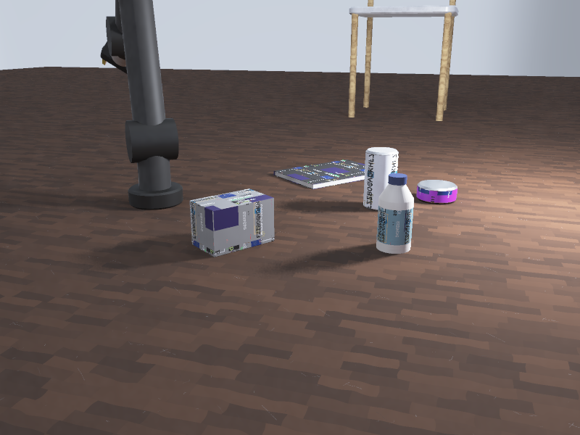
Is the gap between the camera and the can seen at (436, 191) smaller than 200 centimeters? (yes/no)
Yes
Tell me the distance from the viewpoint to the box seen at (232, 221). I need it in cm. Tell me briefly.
The depth is 89.7 centimeters.
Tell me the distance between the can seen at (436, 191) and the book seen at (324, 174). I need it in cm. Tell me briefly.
It comes to 31.6 centimeters.
